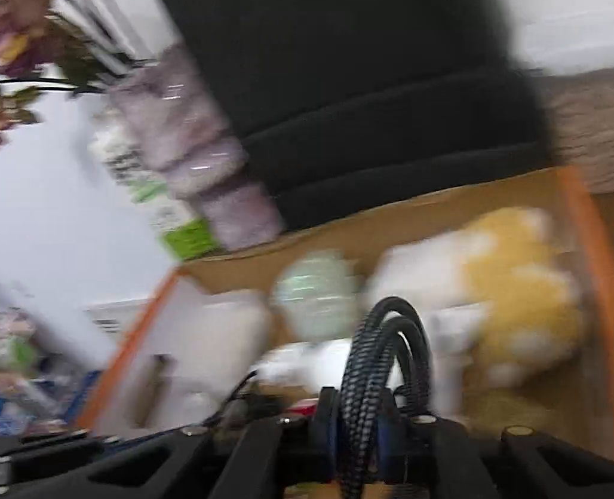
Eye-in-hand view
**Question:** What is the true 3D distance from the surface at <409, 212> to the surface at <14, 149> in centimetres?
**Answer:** 87.3 centimeters

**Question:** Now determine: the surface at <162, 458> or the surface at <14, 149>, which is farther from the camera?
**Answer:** The surface at <14, 149>

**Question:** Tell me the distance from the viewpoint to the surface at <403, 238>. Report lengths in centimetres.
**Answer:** 28.6 centimeters

